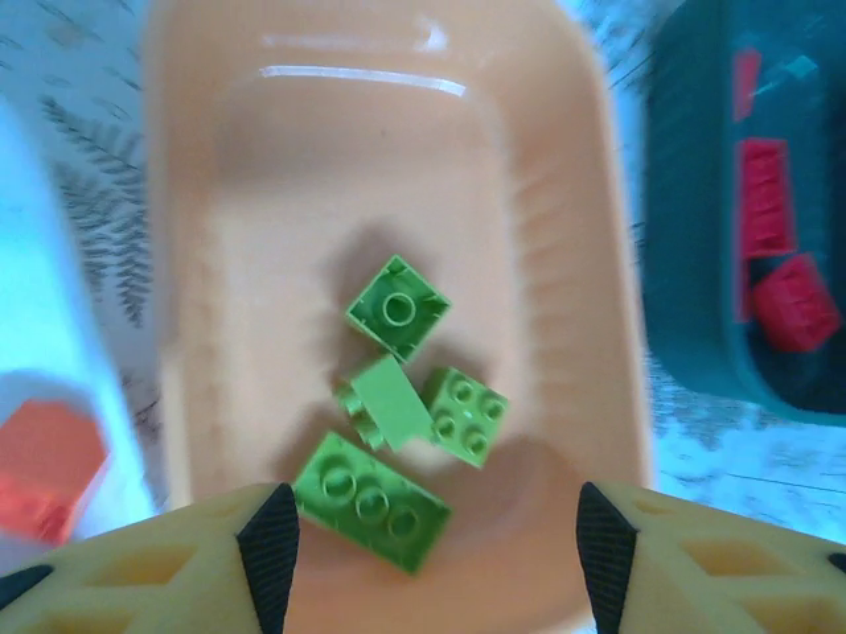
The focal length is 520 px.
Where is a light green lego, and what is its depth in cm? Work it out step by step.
Location: (465, 410)
Edge pixels: (422, 394), (496, 435)
Apparent size = √((496 - 422)² + (435 - 394)²) = 85 px
True size ≈ 3.6 cm
Distance from the camera = focal length · true size / apparent size = 520 · 3.6 / 85 = 22.0 cm
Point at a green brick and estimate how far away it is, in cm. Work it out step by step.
Location: (348, 492)
Edge pixels: (305, 465), (433, 545)
Apparent size = √((433 - 305)² + (545 - 465)²) = 151 px
True size ≈ 6.3 cm
Distance from the camera = focal length · true size / apparent size = 520 · 6.3 / 151 = 21.7 cm
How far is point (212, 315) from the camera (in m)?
0.193
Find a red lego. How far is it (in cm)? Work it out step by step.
Location: (797, 313)
Edge pixels: (776, 270), (815, 349)
Apparent size = √((815 - 776)² + (349 - 270)²) = 88 px
True size ≈ 5.1 cm
Distance from the camera = focal length · true size / apparent size = 520 · 5.1 / 88 = 30.1 cm
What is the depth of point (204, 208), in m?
0.195
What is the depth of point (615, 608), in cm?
7.8
